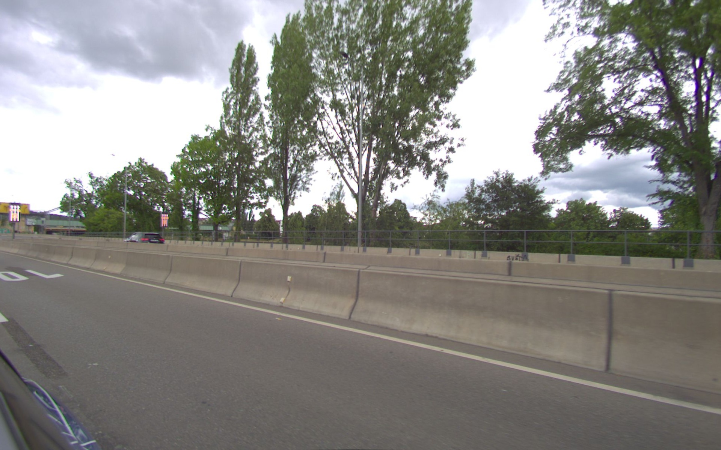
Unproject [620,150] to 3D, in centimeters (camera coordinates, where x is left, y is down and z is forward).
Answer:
(-1368, -368, 1931)

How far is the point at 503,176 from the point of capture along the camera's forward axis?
26.7 meters

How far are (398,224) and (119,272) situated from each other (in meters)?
24.3

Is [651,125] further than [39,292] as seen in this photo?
Yes

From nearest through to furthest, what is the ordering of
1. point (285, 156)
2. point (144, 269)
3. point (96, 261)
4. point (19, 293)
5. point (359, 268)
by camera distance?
point (359, 268) < point (19, 293) < point (144, 269) < point (96, 261) < point (285, 156)

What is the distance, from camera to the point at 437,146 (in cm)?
2518

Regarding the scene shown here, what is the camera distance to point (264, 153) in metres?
36.6

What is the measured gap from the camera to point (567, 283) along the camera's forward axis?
4.37m

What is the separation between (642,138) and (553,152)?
373 centimetres

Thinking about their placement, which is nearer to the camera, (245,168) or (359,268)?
(359,268)

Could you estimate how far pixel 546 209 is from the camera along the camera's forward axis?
78.5 ft

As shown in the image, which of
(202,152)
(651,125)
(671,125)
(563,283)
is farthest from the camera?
(202,152)

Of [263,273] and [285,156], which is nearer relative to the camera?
[263,273]

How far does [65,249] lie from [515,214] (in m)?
25.1

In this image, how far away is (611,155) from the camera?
2381 cm

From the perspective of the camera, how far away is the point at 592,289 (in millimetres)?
4064

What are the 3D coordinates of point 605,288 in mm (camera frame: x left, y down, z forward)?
(-2698, 675, 4036)

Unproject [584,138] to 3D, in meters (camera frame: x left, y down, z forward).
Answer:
(-11.53, -4.18, 18.86)

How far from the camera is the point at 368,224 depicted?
1060 inches

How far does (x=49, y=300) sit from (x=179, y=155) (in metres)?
34.3

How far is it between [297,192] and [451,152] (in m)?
14.8

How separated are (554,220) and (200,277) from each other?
2120 centimetres

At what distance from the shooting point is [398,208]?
33.4 metres
